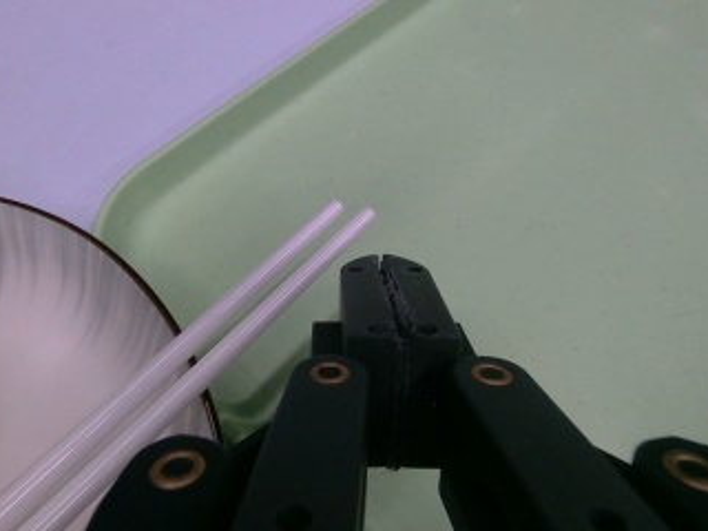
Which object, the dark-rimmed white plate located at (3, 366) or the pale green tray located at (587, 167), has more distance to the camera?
The pale green tray.
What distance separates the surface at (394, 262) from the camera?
10.6 cm.
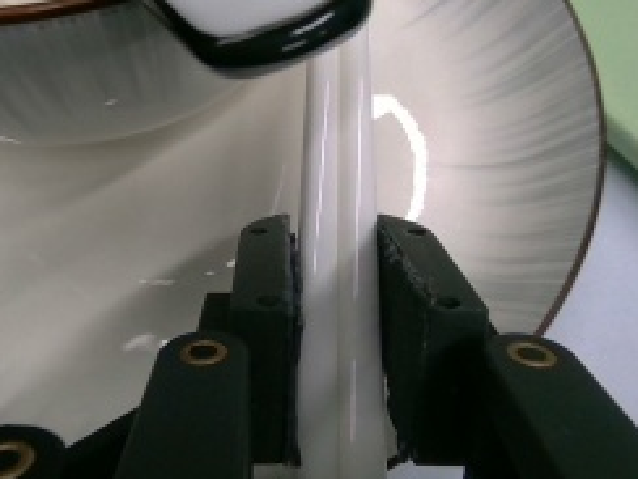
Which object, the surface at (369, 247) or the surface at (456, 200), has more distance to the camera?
The surface at (456, 200).
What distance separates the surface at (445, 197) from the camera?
13.8 cm.
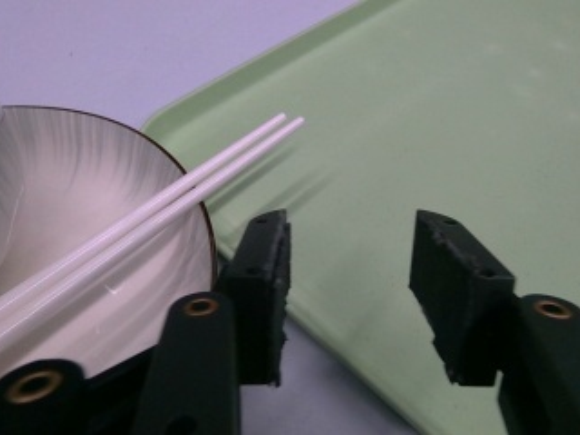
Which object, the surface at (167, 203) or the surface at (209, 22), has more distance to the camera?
The surface at (209, 22).
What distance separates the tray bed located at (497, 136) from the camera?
21.0 cm.
